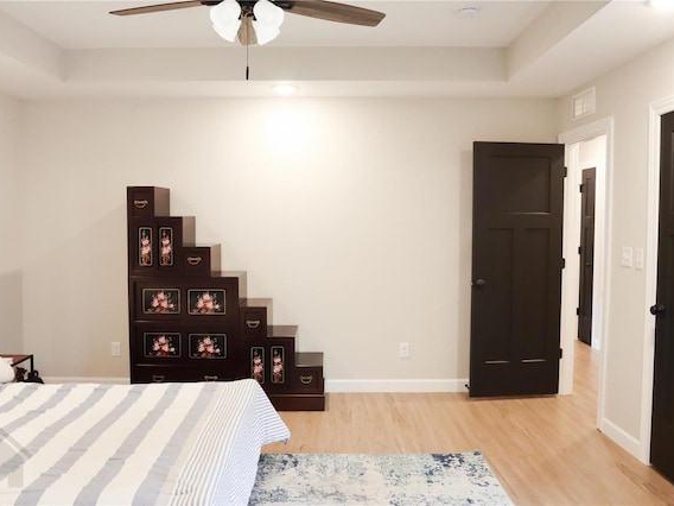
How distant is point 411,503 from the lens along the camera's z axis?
2664mm

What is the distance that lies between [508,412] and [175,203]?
10.2 ft

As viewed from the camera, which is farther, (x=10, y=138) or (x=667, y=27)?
(x=10, y=138)

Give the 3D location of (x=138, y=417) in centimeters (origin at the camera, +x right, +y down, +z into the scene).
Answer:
(-87, 72, 228)

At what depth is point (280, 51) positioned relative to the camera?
3.75m

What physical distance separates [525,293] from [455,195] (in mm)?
978

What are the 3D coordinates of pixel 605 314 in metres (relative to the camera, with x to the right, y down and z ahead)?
(1.80, 0.41, 3.54)

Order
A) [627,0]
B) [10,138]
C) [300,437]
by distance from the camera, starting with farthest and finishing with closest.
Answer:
[10,138] → [300,437] → [627,0]

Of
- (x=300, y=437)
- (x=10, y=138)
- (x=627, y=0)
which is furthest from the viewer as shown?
(x=10, y=138)

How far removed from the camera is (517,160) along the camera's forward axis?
4.16 m

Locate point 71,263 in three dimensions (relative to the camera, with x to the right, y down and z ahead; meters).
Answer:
(-2.24, 0.08, 4.39)

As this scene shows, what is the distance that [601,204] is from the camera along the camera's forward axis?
5803 mm

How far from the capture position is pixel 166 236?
3932 millimetres

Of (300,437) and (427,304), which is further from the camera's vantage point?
(427,304)

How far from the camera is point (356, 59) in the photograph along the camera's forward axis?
12.4ft

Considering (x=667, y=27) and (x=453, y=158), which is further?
(x=453, y=158)

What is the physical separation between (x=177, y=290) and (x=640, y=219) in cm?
318

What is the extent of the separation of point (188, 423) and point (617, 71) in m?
3.30

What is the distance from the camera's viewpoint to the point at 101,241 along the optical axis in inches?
172

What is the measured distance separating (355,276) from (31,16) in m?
2.88

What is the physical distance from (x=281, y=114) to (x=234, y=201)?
82cm

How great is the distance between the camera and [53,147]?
14.2 ft

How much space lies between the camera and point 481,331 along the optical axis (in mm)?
4200
